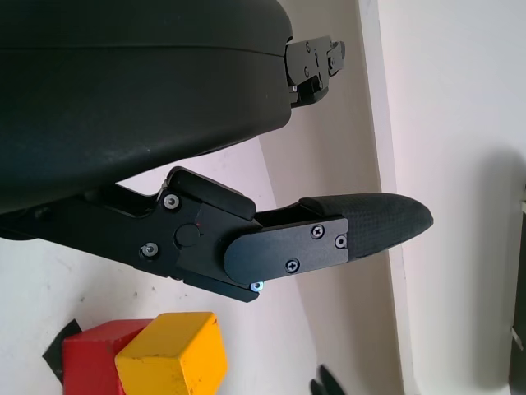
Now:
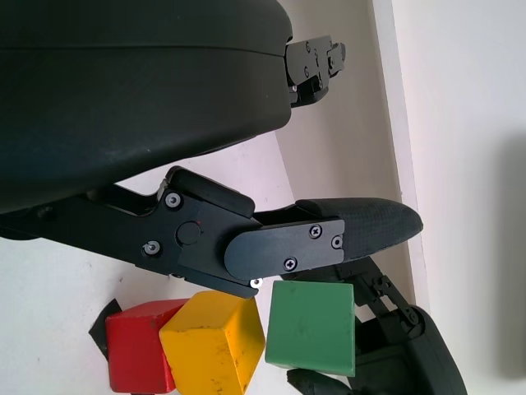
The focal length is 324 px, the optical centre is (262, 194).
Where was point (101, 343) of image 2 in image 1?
[56, 367]
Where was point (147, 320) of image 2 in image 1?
[104, 344]
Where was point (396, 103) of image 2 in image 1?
[380, 117]
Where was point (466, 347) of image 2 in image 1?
[442, 358]
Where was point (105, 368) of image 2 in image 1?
[59, 392]
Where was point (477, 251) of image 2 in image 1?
[455, 265]
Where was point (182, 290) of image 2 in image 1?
[150, 307]
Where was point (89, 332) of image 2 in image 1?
[44, 355]
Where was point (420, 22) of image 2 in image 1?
[406, 39]
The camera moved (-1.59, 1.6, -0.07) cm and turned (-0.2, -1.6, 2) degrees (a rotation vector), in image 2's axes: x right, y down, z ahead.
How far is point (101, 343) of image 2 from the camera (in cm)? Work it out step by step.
Match in image 1: (56, 367)
Lens distortion: small
With the camera's turn undone = (56, 367) rotated by (0.2, 1.6, -2) degrees = (75, 369)
Shift in x = 75 - 101 = -26 px
Pixels from centre = 75 - 262 = -187 px
Depth = (focal length * move right - pixels from centre * move ahead) / shift = (324 * (-1.59) - (-187) * (-0.07)) / (-26) = (-515.16 - 13.09) / (-26) = -528.25 / (-26) = 20.3 cm
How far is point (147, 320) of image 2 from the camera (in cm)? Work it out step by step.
Match in image 1: (104, 344)
Lens distortion: small
With the camera's turn undone = (104, 344) rotated by (0.2, 1.6, -2) degrees = (120, 346)
Shift in x = 120 - 147 = -27 px
Pixels from centre = 120 - 262 = -142 px
Depth = (focal length * move right - pixels from centre * move ahead) / shift = (324 * (-1.59) - (-142) * (-0.07)) / (-27) = (-515.16 - 9.94) / (-27) = -525.1 / (-27) = 19.4 cm
